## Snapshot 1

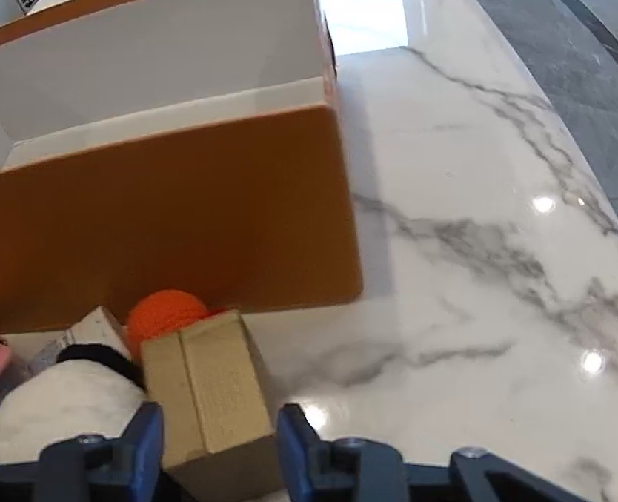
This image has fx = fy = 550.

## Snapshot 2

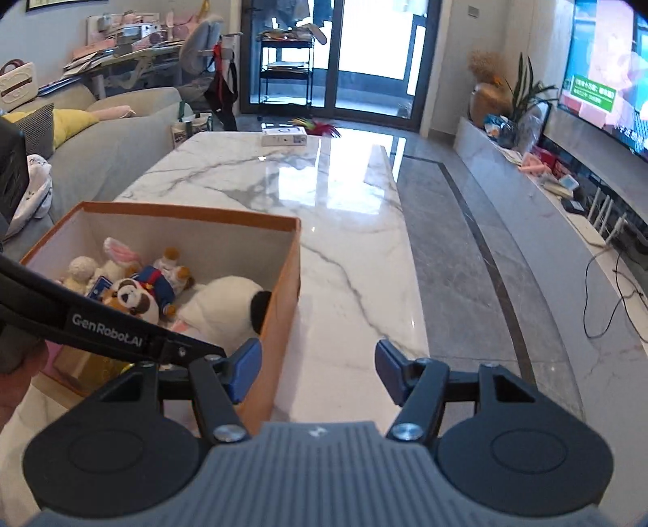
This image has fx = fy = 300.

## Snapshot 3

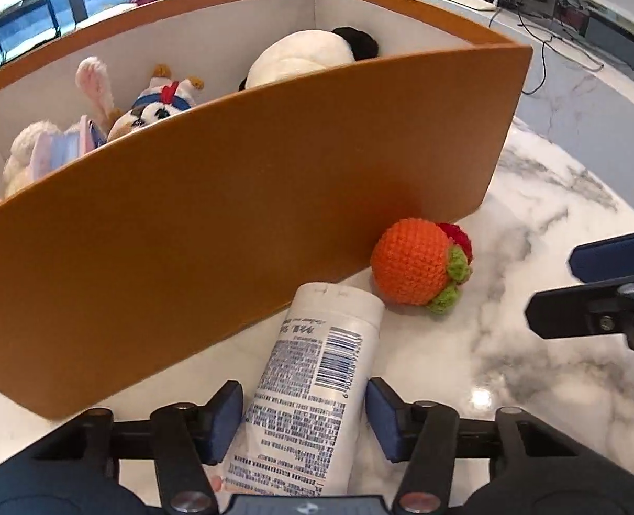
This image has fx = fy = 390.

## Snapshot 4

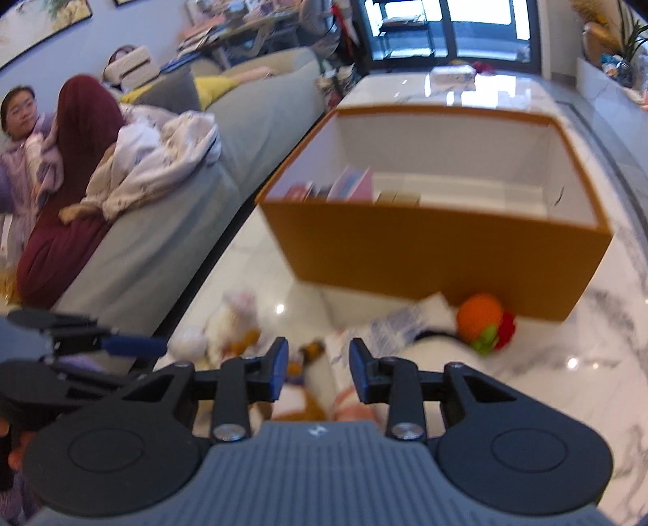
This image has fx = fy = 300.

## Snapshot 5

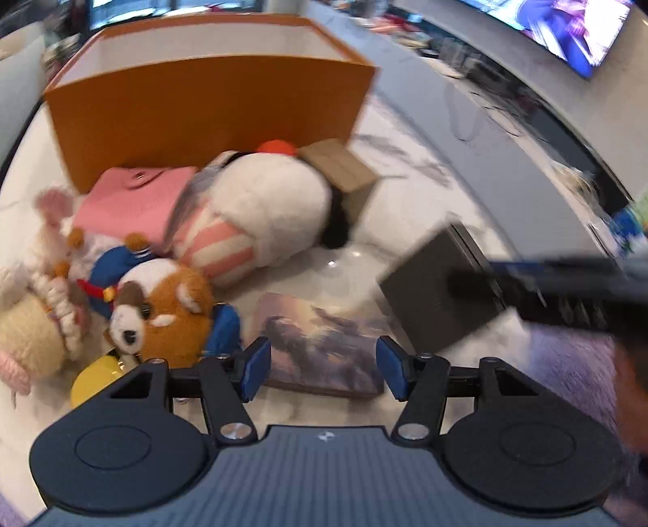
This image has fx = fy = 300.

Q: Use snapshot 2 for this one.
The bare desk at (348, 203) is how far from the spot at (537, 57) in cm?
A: 190.3 centimeters
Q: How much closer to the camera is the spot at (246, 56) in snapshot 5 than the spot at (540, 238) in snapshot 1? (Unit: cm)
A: 11.4 centimeters
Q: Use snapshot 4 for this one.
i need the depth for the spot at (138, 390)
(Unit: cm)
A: 6.9 centimeters
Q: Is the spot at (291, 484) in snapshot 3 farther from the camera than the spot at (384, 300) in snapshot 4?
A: no
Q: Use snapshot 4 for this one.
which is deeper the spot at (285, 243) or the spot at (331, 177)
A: the spot at (331, 177)
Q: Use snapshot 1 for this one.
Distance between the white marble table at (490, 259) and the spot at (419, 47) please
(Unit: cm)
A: 23.6 centimeters
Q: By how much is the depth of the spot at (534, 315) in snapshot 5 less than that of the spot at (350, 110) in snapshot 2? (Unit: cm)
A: 239.7 centimeters
